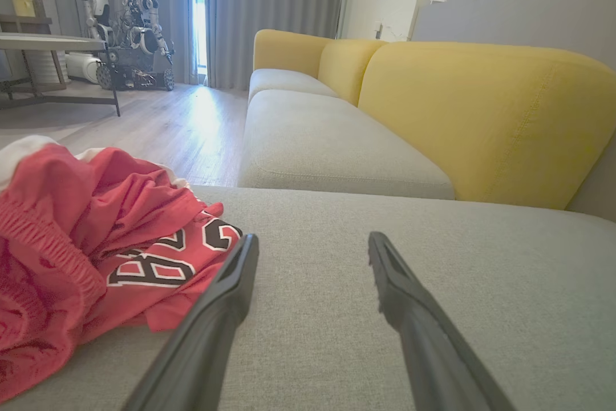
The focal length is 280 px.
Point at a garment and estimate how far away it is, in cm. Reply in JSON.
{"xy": [60, 251], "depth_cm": 15.5}
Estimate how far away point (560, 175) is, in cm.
68.7
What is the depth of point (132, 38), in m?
2.655
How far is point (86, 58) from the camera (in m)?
2.576
